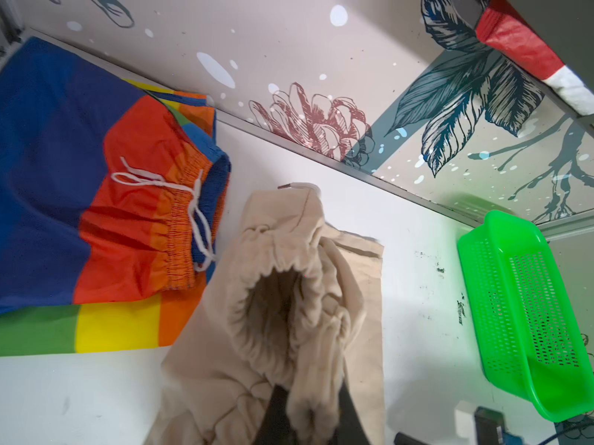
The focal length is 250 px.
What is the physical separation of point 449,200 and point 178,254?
0.656m

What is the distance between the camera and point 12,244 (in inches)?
9.82

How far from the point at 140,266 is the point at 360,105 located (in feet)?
1.298

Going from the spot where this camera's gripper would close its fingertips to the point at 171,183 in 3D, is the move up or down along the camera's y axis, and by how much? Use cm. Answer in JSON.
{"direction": "up", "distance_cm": 9.3}

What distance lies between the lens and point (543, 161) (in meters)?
0.498

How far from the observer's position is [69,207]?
0.273 m

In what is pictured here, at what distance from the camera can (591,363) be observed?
571 mm

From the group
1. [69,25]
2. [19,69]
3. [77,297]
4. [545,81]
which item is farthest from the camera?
[69,25]

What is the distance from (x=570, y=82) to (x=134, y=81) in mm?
525

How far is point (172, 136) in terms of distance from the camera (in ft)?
0.995

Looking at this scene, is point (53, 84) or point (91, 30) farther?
point (91, 30)

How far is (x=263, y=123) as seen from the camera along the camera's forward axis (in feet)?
1.572

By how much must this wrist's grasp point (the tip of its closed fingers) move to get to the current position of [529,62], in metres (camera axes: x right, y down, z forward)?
(0.178, -0.166, 0.090)

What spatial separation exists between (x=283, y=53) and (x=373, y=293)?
0.397 meters

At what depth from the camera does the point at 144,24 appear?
0.345 m

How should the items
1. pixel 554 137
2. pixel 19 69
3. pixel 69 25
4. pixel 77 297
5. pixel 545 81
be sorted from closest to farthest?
pixel 545 81
pixel 77 297
pixel 19 69
pixel 69 25
pixel 554 137

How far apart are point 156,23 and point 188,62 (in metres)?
0.054

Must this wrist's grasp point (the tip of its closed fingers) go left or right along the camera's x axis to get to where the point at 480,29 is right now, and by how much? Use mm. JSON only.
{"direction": "right", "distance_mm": 131}

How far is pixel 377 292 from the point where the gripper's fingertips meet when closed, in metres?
0.397

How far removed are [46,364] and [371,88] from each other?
51.6 cm

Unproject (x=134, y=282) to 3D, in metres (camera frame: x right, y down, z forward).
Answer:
(-0.167, 0.058, 0.268)

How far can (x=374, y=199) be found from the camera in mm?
529

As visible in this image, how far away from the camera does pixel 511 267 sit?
659 millimetres

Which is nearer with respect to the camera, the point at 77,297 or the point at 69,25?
the point at 77,297

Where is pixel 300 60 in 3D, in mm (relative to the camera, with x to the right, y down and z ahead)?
(6, -227, 371)

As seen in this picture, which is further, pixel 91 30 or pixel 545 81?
pixel 91 30

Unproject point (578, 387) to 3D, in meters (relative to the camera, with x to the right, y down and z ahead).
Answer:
(0.594, 0.325, 0.507)
